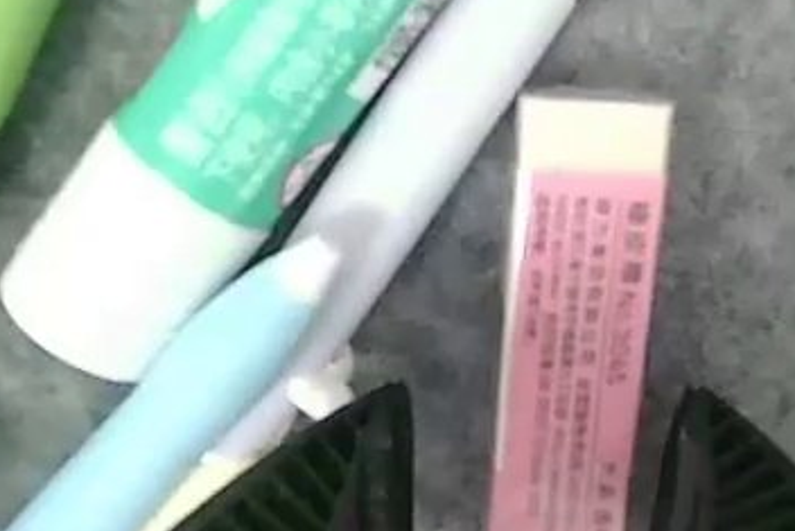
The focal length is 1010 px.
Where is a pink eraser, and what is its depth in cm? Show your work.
Location: (592, 152)
Opposite edges: (504, 345), (643, 355)
Apparent span = √((643 − 504)² + (355 − 345)²) = 139 px
Actual span ≈ 1.6 cm
Distance = focal length × actual span / apparent span = 1010 × 1.6 / 139 = 11.6 cm
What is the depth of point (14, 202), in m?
0.120
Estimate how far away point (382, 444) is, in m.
0.115
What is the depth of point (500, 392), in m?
0.118
